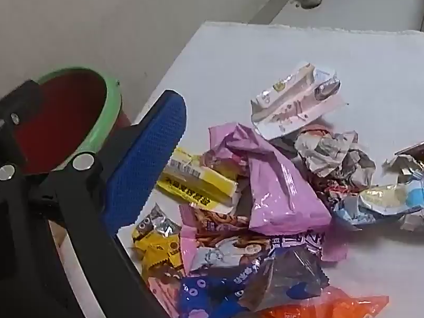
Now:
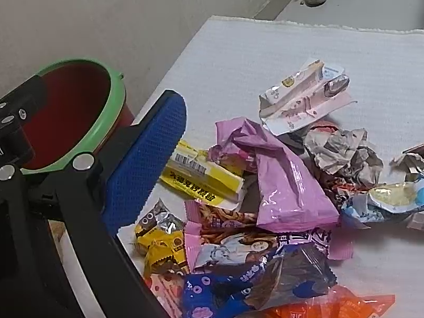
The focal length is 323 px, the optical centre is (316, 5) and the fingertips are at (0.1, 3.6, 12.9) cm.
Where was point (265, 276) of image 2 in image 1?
[257, 278]
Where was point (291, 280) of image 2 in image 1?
[285, 282]
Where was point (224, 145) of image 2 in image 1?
[217, 150]
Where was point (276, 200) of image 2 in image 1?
[268, 204]
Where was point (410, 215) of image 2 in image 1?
[402, 216]
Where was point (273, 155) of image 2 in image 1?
[265, 159]
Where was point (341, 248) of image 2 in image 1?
[335, 249]
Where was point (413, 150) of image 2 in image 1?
[405, 151]
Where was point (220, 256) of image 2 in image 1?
[215, 259]
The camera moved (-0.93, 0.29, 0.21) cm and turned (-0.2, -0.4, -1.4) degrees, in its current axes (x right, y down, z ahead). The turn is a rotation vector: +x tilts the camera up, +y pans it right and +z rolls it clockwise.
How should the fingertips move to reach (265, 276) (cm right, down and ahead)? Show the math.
Match in image 1: (257, 278)
Lens distortion: too large to triangulate
Depth by eye: about 16.6 cm
Right of the camera: about -3.7 cm
Down from the camera: about 19.2 cm
From the fingertips = (right, down, depth) - fingertips = (-3.7, 19.2, 16.6) - (0.1, 3.6, 12.9) = (-3.8, 15.6, 3.7) cm
Between the fingers? no
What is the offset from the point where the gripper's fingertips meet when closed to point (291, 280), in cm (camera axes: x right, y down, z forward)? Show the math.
Match in image 1: (285, 282)
Lens distortion: too large to triangulate
Depth by eye: about 16.7 cm
Right of the camera: about -1.8 cm
Down from the camera: about 19.6 cm
From the fingertips = (right, down, depth) - fingertips = (-1.8, 19.6, 16.7) - (0.1, 3.6, 12.9) = (-1.9, 16.0, 3.8) cm
Between the fingers? no
